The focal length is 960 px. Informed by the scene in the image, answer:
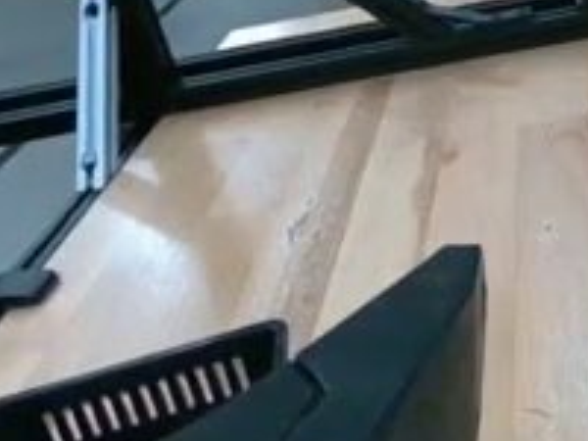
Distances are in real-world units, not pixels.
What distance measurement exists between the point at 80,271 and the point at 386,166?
180 millimetres

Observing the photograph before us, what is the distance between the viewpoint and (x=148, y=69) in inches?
29.82

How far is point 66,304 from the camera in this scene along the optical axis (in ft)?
1.831

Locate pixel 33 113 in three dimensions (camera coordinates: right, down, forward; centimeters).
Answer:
(-19.7, -8.8, 81.9)

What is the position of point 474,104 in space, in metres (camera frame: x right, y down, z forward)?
(0.118, -0.076, 0.618)

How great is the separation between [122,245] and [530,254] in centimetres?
25.4

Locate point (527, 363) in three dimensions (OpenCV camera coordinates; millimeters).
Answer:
(95, 59, 385)

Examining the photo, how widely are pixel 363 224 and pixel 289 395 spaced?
0.458 metres

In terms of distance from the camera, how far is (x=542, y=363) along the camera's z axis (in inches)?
15.02

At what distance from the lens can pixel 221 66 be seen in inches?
31.21

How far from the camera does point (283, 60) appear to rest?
0.758 m

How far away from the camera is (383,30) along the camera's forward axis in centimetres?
73.2

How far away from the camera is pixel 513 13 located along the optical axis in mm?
693

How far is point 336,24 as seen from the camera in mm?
821

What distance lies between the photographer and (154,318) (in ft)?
1.689
